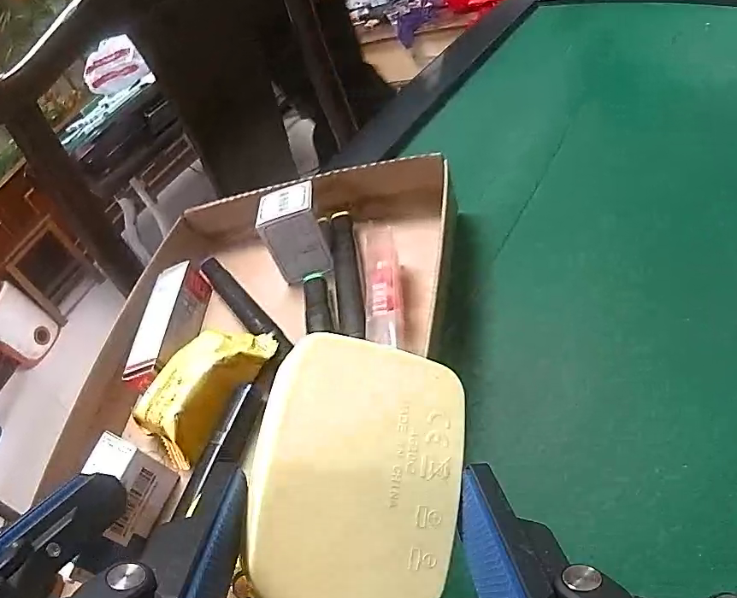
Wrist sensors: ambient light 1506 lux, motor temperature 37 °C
Q1. Please tell me the depth of the spot at (616, 331) as seen from the camera. Use inches. A rough figure will do. Number only.
A1. 9

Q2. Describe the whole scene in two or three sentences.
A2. A gripper with blue-lined fingers holds a rounded, pale yellow plastic object over a shallow cardboard box. The box contains small cartons, dark pen-like items, a yellow wrapped packet and a clear item with red markings. It sits on a green surface, with furniture and clutter in the background.

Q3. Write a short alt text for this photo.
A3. A gripper holds a pale yellow plastic object beside a cardboard tray of small items on a green surface.

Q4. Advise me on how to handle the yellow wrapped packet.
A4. Grip it gently around the middle so the wrapper doesn't tear and the contents aren't crushed.

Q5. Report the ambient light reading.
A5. 1506 lux

